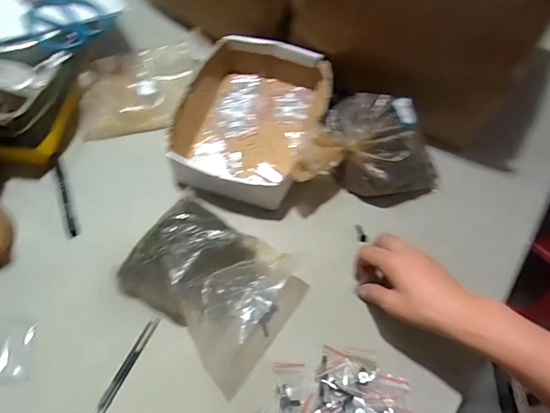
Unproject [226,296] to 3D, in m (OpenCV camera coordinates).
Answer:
(-0.053, 0.098, 0.419)

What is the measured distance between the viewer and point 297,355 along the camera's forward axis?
0.455 m

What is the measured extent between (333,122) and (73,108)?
38.0 centimetres

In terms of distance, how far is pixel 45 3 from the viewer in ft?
1.728

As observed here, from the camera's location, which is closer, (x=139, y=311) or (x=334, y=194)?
(x=139, y=311)

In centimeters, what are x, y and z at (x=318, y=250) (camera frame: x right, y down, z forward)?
(5.7, 5.8, 51.3)

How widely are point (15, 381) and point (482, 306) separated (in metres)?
0.500

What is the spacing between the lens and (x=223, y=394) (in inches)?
17.10

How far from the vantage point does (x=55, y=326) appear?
17.65 inches

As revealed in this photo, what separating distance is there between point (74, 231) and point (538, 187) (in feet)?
2.113

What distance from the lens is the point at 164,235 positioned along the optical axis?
0.442m

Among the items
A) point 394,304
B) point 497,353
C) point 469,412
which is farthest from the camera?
point 469,412

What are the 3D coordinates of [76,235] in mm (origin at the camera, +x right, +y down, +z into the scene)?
(-264, 38, 498)

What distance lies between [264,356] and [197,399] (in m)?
0.090

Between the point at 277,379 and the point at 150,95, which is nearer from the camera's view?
the point at 277,379

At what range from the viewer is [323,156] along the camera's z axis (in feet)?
1.638

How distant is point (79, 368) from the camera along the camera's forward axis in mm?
438

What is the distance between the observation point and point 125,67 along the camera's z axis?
59.3 cm

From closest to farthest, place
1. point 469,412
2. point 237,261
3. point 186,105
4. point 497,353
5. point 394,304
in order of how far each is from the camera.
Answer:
point 497,353, point 394,304, point 237,261, point 186,105, point 469,412

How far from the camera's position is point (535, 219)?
1.797 ft

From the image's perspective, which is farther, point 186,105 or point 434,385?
point 186,105

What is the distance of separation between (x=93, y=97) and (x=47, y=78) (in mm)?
67

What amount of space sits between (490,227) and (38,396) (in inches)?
23.46
